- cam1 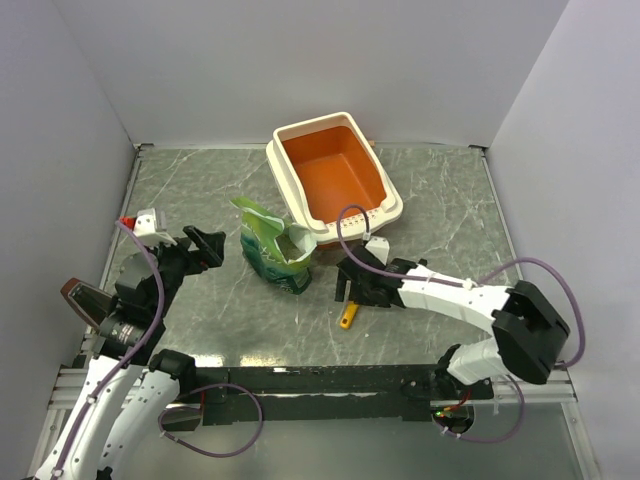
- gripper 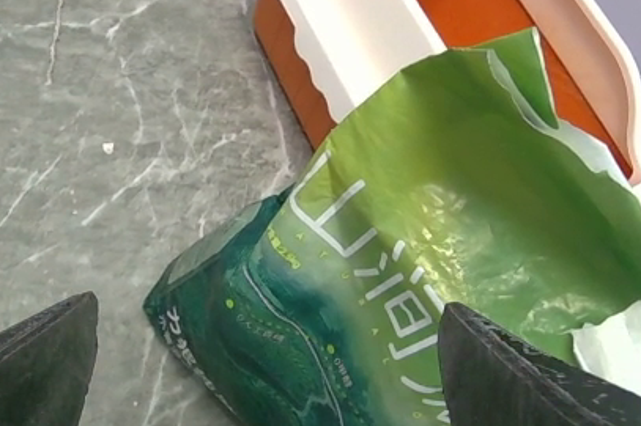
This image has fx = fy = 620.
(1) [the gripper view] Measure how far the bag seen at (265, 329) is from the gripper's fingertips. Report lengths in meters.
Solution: Approx. 0.161 m.
